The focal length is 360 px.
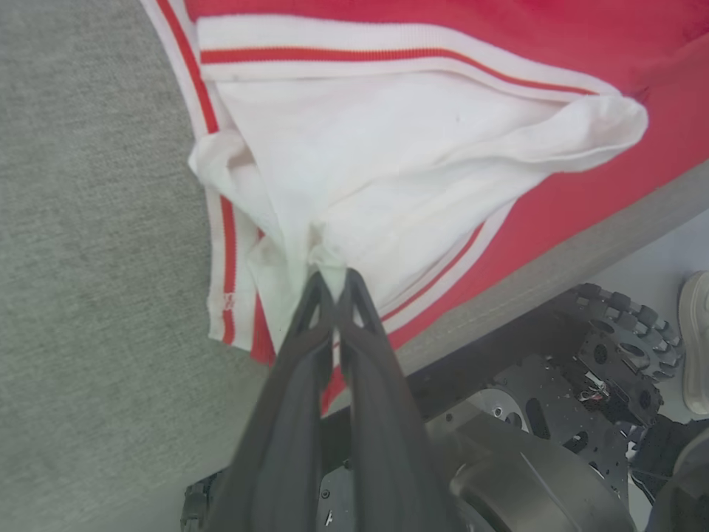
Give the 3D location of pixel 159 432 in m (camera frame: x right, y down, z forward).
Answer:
(-0.067, 0.057, 0.124)

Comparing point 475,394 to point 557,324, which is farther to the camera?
point 557,324

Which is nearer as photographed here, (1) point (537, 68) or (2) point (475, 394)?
(1) point (537, 68)

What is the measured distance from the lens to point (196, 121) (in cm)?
11.4

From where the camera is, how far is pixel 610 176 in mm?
183

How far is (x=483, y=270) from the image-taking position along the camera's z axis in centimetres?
16.7

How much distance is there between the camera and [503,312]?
19.4cm

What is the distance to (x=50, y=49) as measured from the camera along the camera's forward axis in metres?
0.099

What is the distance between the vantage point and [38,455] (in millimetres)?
109

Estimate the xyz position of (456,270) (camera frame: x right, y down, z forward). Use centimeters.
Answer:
(4.4, 0.2, 15.6)

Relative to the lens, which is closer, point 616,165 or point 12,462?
point 12,462

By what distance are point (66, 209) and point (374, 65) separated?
110 millimetres

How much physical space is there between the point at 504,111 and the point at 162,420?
17.3 centimetres

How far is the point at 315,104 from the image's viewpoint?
0.396ft

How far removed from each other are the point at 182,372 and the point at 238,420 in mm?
30

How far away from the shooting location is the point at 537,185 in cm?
16.4

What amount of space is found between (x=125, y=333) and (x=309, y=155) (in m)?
0.082
